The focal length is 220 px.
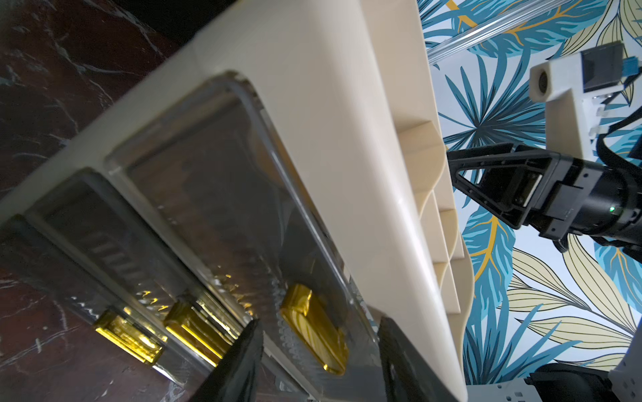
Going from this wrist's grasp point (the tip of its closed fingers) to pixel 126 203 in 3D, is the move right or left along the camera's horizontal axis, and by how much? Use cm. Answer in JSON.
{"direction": "left", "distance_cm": 7.7}

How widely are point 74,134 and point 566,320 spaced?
0.93 metres

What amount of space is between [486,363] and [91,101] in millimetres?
908

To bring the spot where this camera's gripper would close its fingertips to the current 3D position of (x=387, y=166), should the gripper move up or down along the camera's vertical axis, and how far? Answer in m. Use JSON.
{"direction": "up", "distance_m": 0.059}

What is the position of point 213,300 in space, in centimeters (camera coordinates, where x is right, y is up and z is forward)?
(-5.6, -4.9, 11.8)

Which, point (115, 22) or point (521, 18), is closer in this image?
point (115, 22)

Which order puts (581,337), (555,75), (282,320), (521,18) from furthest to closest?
(521,18) > (581,337) > (555,75) > (282,320)

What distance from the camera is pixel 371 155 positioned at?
5.8cm

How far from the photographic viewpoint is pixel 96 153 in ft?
0.24

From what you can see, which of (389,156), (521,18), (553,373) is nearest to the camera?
(389,156)

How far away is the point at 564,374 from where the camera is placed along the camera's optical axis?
0.31m

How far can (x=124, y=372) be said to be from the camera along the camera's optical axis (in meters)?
0.19

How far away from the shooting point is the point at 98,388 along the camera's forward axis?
175 millimetres

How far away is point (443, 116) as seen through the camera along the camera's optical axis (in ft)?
2.28

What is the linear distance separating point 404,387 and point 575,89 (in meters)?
0.26

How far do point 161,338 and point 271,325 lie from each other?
9.5 centimetres

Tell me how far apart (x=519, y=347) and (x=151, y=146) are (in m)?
0.83

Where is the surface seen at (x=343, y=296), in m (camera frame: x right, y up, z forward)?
(0.010, -0.039, 0.096)

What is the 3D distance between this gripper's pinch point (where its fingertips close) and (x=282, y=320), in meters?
0.03

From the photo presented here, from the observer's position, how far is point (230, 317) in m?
0.12

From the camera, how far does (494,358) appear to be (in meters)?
0.59

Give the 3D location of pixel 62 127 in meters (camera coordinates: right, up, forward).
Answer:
(-0.221, 0.058, 0.192)

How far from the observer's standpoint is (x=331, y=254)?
8.4cm

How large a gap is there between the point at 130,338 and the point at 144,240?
0.338 ft

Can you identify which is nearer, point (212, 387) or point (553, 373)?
point (212, 387)

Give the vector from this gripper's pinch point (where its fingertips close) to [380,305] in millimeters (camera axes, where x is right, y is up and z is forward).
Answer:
(24, 11, -5)

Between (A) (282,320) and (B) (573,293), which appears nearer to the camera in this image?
(A) (282,320)
